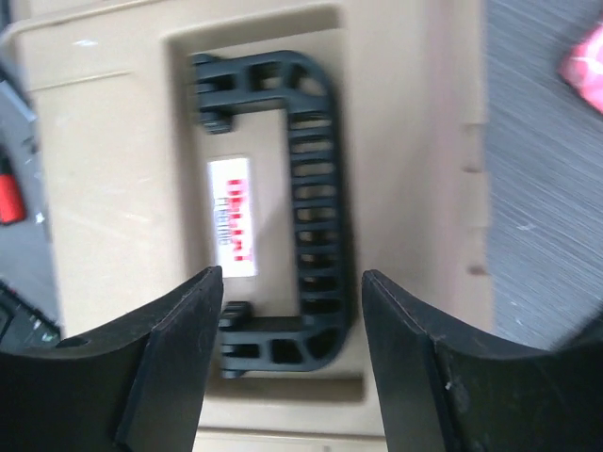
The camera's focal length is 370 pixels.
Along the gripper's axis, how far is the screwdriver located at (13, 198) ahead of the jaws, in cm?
Around 23 cm to go.
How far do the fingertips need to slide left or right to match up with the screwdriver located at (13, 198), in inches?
13 in left or so.
